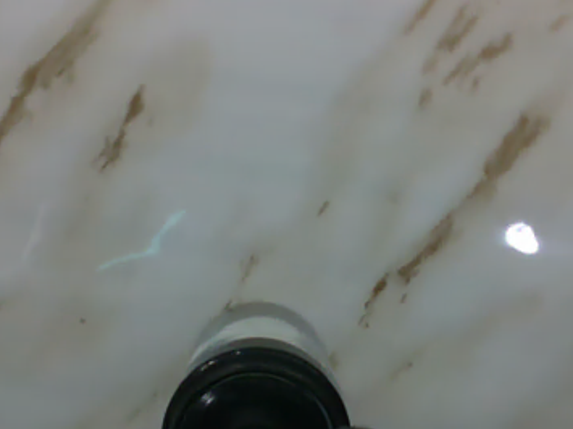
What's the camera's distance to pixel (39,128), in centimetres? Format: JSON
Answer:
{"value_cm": 34.3}
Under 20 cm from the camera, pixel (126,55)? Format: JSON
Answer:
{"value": false}
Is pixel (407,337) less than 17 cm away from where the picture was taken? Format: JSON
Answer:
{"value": false}
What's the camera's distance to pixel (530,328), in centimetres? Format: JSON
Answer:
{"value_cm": 35.4}
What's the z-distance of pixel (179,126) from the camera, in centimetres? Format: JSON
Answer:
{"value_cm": 34.5}
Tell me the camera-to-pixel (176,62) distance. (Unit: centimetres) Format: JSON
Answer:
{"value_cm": 34.4}
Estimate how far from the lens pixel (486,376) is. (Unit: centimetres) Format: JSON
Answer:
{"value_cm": 35.4}
